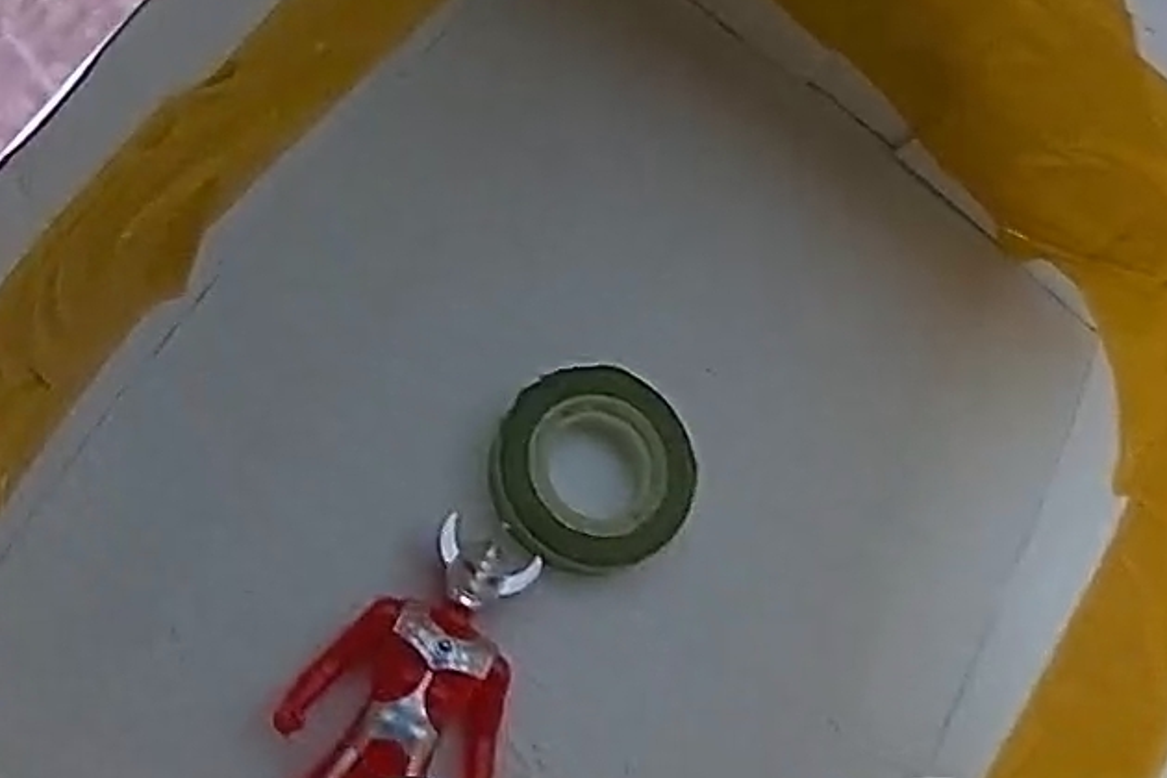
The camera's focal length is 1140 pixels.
[request] Is the tape roll narrow enough for a 30 mm grip? Reply YES or NO.
[reply] NO
[request] To land on the white cardboard box @ (x=610, y=156), should the tape roll move up or down on screen?
[reply] Up
